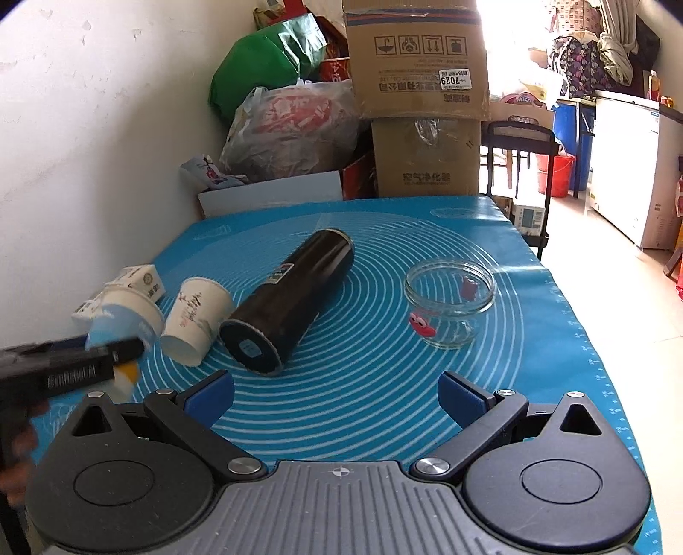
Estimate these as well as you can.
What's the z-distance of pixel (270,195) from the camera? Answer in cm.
65.2
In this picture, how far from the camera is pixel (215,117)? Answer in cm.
75.7
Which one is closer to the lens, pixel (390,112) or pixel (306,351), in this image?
pixel (306,351)
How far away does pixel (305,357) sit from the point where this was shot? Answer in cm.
29.6
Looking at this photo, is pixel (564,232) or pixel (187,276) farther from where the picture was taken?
pixel (564,232)
